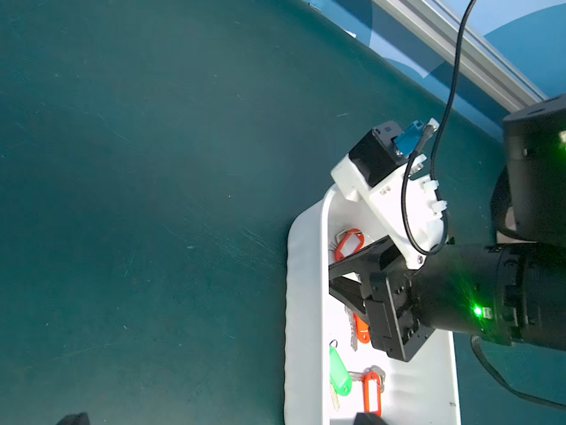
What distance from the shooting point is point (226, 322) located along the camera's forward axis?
250 millimetres

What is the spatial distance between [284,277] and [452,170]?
36.0 cm

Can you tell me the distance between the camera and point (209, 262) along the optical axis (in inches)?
10.02

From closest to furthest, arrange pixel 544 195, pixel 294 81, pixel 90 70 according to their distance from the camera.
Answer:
pixel 544 195 → pixel 90 70 → pixel 294 81

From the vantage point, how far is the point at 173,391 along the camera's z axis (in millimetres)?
210

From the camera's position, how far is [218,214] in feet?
0.890

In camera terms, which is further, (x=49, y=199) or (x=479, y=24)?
(x=479, y=24)

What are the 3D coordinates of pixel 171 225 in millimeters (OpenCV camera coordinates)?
(-95, 11, 242)

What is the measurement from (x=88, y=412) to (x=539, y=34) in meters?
0.651

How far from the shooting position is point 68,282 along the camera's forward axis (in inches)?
7.33

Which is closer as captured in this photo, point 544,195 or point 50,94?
point 544,195

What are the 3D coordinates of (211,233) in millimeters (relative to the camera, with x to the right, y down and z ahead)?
(-65, 19, 262)

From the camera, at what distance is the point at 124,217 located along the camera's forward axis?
0.725 ft

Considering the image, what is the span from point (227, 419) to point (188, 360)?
0.182 ft

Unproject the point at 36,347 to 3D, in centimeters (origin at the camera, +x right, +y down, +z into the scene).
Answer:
(-16.1, 8.3, 16.6)

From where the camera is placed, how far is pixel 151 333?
21.1 centimetres

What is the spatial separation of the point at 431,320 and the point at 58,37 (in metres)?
0.341

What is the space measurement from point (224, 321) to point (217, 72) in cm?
22.9

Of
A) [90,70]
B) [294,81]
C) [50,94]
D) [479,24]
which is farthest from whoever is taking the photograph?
[479,24]

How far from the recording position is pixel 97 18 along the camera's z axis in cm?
24.8

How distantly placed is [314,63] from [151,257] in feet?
0.989

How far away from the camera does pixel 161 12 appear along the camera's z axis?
28.9 cm

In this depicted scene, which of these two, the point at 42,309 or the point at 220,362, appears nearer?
the point at 42,309
